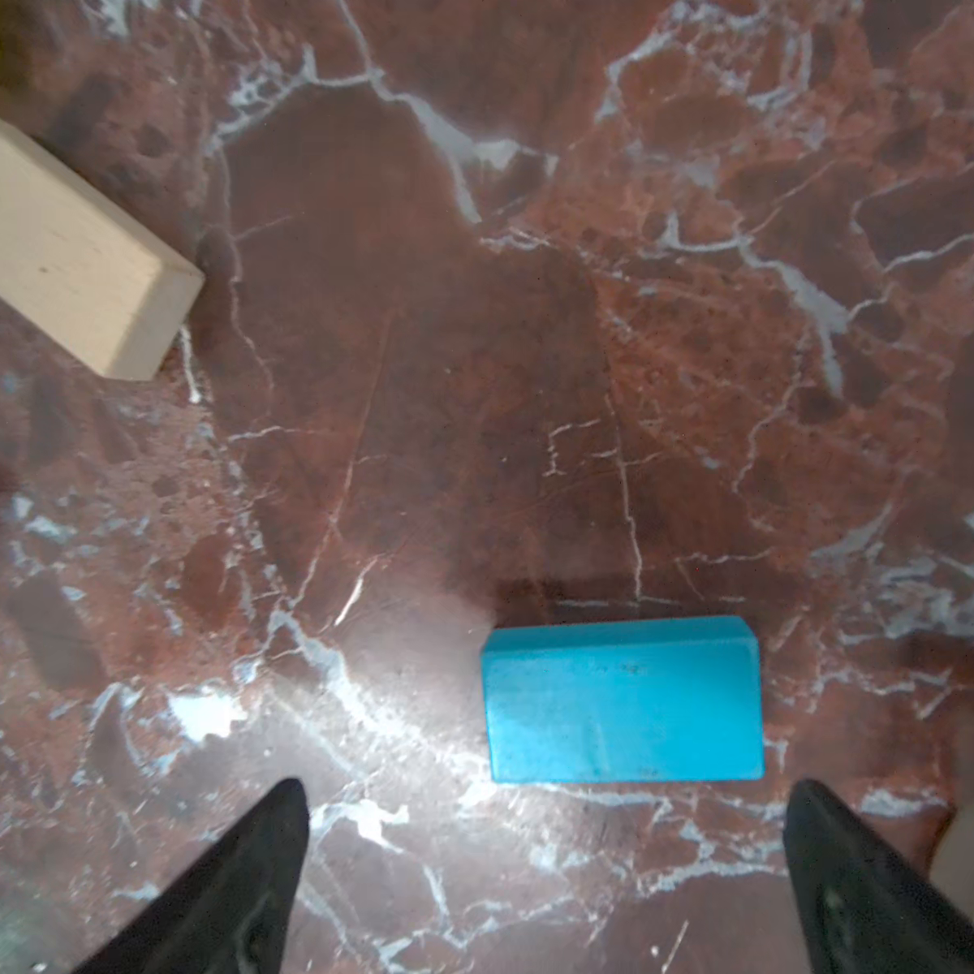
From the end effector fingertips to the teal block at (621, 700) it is 31 mm.
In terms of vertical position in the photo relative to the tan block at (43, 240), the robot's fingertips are further down.
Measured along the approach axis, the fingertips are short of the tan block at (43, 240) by 69 mm.
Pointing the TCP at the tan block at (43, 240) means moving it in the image up.
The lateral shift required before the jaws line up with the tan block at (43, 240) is 113 mm left.
